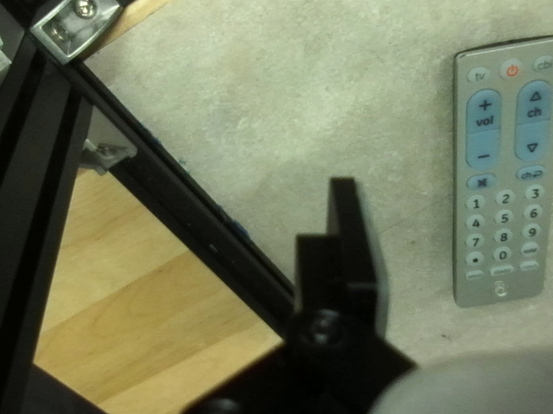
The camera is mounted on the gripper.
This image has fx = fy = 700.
the grey remote how wide
a) 38.7 centimetres b) 9.6 centimetres c) 19.3 centimetres d) 4.8 centimetres
Answer: d)
